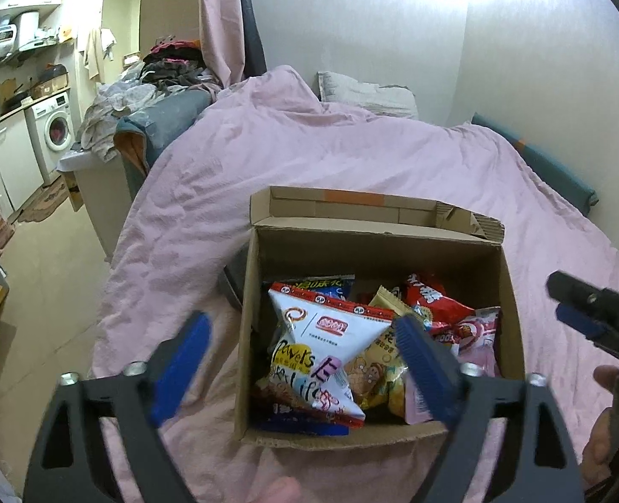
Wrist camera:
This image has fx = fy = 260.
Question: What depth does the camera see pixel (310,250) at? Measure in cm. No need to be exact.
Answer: 26 centimeters, roughly.

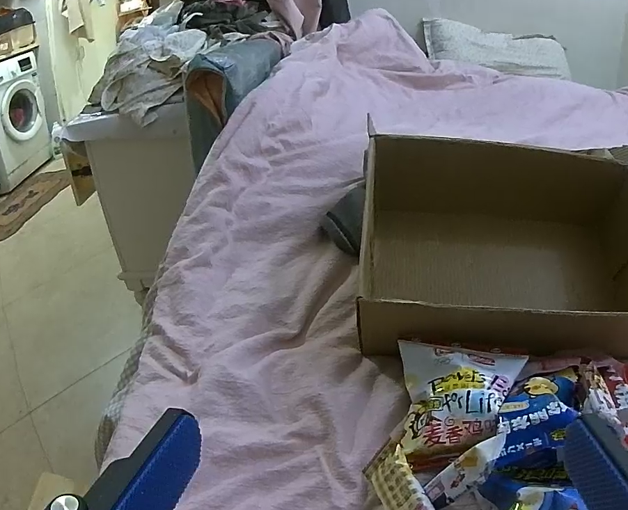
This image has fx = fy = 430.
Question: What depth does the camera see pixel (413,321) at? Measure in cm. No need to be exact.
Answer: 30 centimeters, roughly.

